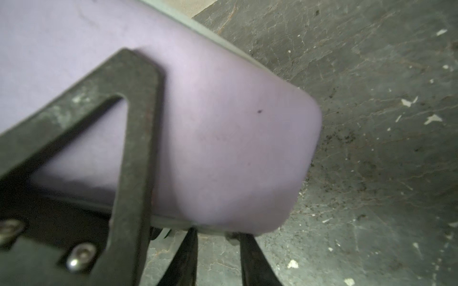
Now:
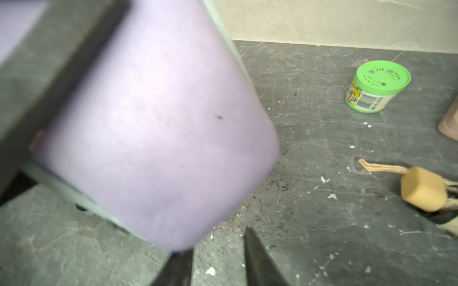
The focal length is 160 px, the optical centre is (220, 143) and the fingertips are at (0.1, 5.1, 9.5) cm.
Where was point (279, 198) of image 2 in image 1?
[347, 154]
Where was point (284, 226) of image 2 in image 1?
[369, 186]
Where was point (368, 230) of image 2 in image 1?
out of view
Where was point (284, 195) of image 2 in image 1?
[353, 147]
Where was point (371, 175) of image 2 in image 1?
out of view
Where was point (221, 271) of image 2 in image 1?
[305, 261]
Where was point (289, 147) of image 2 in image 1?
[336, 83]
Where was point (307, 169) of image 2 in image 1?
[375, 99]
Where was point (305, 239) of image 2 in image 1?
[409, 193]
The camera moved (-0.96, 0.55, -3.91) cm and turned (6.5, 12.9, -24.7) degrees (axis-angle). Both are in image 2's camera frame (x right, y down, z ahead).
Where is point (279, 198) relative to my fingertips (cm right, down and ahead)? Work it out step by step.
Match in image 1: (347, 154)
Lens distortion: small, but non-square pixels can throw off triangulation
Estimated depth ≈ 24.5 cm
Right of the camera ≈ 9.0 cm
Down from the camera ≈ 7.9 cm
From the fingertips = (right, down, depth) − fingertips = (9.0, 7.9, 24.5) − (0.1, 5.1, 9.5) = (8.9, 2.8, 15.0) cm
Between the fingers? no
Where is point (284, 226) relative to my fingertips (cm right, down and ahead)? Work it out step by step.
Match in image 1: (369, 186)
Lens distortion: small, but non-square pixels can throw off triangulation
Estimated depth ≈ 22.5 cm
Right of the camera ≈ 9.0 cm
Down from the camera ≈ 10.9 cm
From the fingertips = (right, down, depth) − fingertips = (9.0, 10.9, 22.5) − (0.1, 5.1, 9.5) = (8.9, 5.8, 13.0) cm
Between the fingers? no
